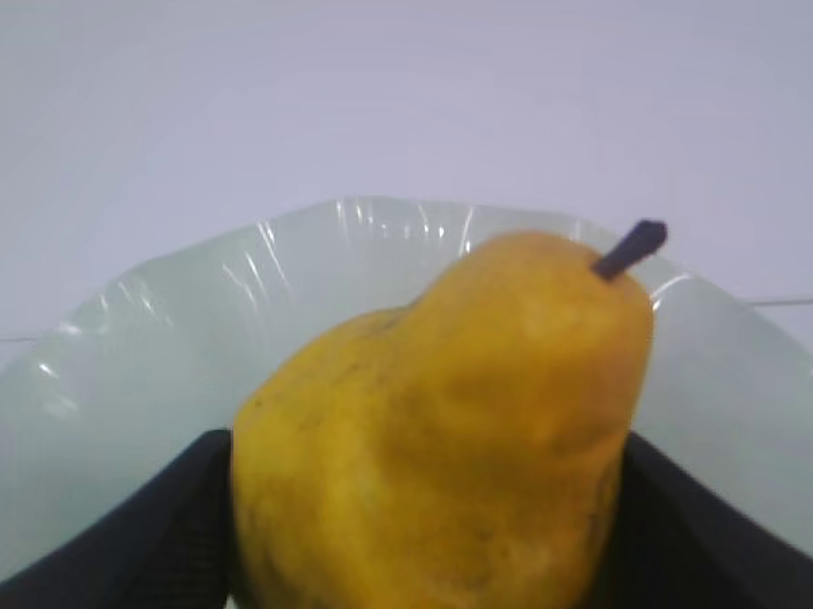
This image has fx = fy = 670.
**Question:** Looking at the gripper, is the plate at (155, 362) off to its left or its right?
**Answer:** left

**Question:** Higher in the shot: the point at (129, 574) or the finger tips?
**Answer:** the finger tips

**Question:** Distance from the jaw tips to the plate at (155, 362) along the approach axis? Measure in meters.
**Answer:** about 0.066 m

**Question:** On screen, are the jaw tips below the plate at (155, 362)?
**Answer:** yes

